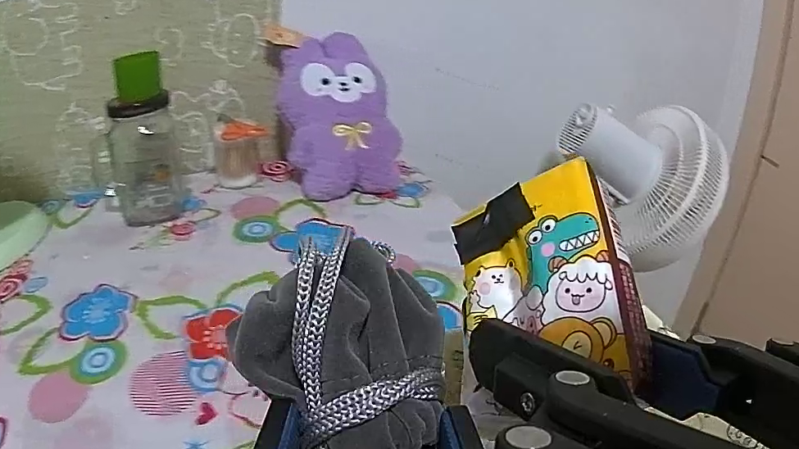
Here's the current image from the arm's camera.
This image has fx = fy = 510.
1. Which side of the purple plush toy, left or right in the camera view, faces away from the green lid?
Right
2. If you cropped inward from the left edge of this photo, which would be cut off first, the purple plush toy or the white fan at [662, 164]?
The purple plush toy
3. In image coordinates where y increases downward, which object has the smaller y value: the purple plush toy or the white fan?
The purple plush toy
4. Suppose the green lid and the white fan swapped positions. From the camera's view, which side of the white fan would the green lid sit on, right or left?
Right
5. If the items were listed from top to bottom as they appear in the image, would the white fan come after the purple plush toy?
Yes
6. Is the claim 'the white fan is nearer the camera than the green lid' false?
Yes
